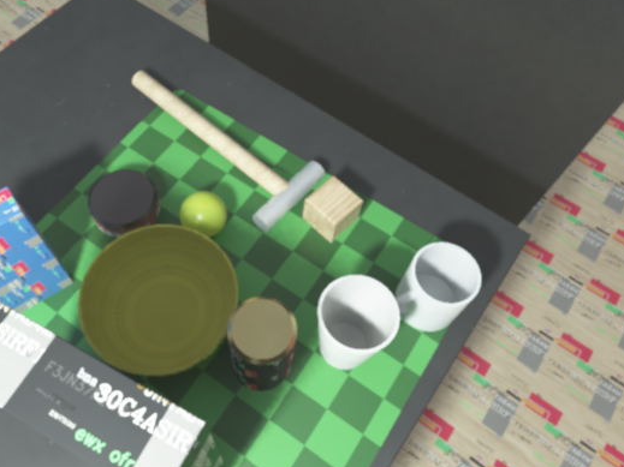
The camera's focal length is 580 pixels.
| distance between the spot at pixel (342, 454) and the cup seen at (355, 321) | 14 centimeters |
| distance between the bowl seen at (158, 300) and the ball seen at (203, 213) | 12 centimeters |
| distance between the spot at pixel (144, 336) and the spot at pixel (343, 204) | 28 centimeters |
